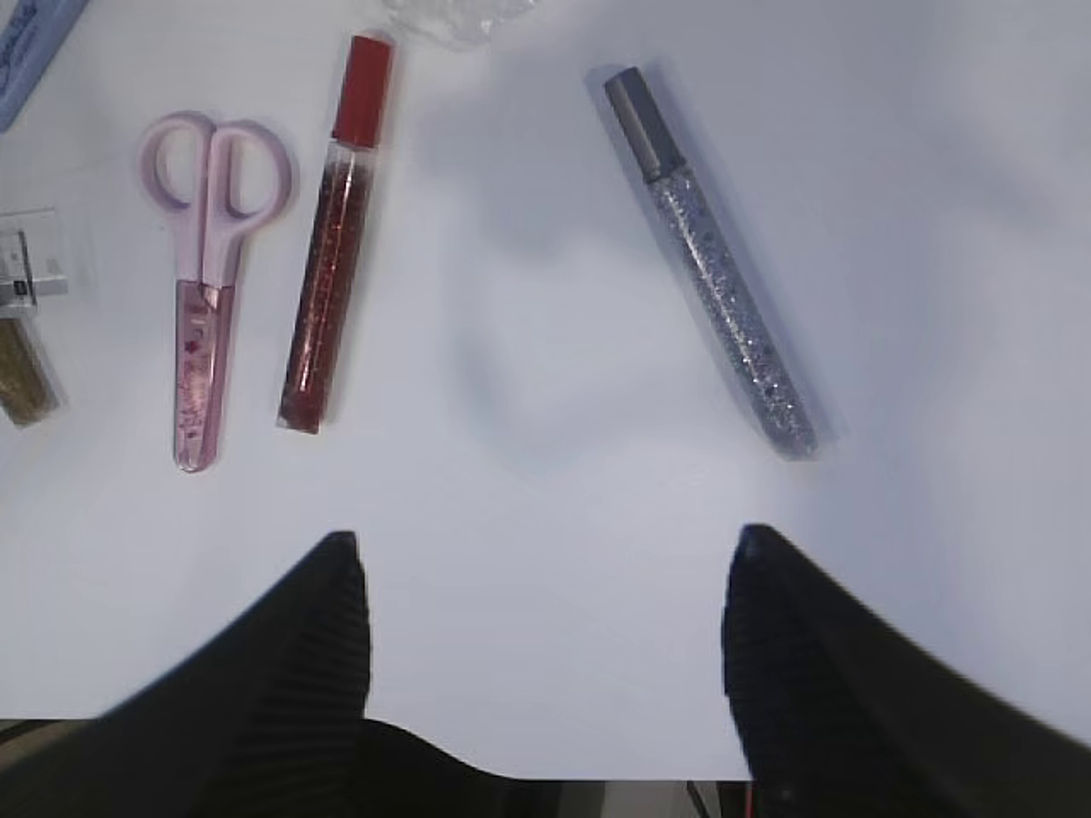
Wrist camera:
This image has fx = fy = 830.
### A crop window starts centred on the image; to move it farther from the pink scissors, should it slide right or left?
right

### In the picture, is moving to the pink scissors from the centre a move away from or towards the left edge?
towards

